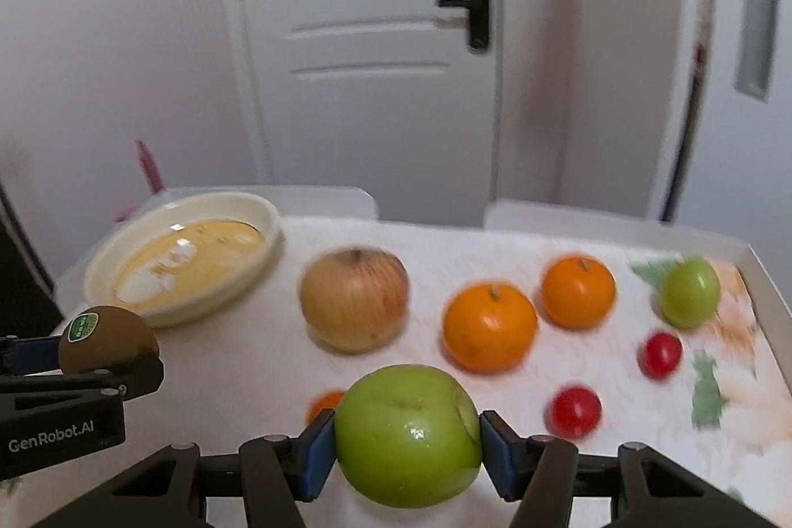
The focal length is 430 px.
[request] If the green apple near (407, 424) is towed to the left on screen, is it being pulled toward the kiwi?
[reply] Yes.
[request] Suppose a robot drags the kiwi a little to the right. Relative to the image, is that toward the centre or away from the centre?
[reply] Toward the centre.
